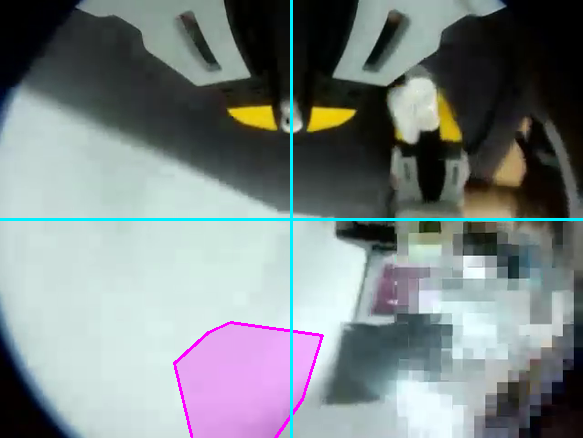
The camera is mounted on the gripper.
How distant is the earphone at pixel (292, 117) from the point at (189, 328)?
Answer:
My estimate is 687 mm.
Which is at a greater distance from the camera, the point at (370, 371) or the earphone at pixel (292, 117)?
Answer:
The point at (370, 371) sits farther back.
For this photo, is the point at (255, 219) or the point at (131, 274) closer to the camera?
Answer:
The point at (131, 274), I think.
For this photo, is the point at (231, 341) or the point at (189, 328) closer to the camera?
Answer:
It's the point at (189, 328).
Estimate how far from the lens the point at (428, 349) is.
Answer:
Maybe 529 mm.
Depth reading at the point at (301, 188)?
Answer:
Close to 485 mm.
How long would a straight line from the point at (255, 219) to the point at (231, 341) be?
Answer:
roughly 524 mm
